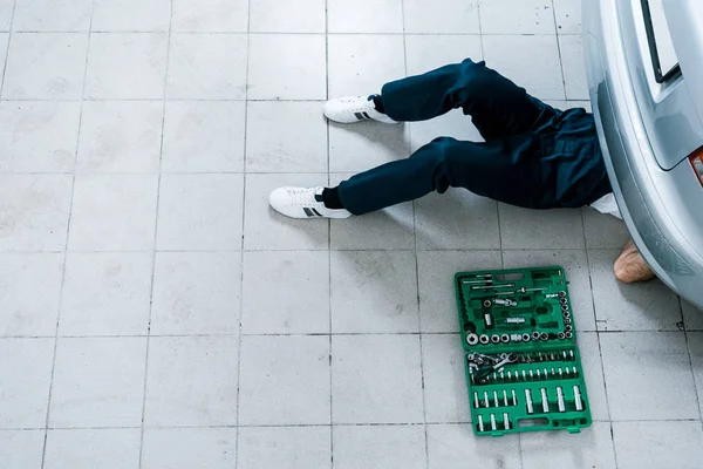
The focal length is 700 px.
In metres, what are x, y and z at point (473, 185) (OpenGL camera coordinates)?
(0.42, 0.17, -2.38)

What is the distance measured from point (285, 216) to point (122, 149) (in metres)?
0.69

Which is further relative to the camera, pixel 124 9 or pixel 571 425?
pixel 124 9

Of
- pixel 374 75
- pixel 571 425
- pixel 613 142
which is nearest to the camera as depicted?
pixel 613 142

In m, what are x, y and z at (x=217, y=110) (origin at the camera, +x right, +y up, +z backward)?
(-0.53, 0.49, -2.79)

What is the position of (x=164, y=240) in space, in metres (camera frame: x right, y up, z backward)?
(-0.70, -0.02, -2.62)

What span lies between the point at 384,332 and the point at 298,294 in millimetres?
345

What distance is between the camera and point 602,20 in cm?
200

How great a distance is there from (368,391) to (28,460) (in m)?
1.18

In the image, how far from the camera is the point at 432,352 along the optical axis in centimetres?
253

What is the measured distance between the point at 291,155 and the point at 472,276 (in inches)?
33.2

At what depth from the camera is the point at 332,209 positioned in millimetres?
2598

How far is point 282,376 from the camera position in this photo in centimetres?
248

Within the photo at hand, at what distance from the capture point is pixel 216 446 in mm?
2400

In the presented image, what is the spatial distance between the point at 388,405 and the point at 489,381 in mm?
364

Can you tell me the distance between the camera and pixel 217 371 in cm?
248

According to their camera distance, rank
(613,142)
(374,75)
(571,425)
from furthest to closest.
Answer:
1. (374,75)
2. (571,425)
3. (613,142)

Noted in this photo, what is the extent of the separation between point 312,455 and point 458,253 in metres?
0.90

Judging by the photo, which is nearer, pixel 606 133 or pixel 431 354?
pixel 606 133

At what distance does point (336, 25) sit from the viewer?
2.94m

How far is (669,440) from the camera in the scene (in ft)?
8.04

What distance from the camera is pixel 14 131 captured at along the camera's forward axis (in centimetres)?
272

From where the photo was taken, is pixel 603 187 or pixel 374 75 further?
pixel 374 75
